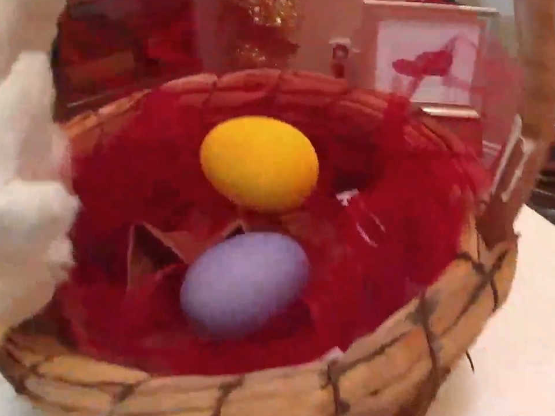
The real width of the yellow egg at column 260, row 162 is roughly 5.2 centimeters.
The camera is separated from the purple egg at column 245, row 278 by 21.4 centimeters.
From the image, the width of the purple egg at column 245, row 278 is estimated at 3.6 centimeters.
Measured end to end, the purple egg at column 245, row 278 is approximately 5.2 centimeters.
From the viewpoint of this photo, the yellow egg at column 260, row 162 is 23.5 centimeters away.
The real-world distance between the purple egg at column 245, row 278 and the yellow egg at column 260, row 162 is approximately 5.3 centimeters.
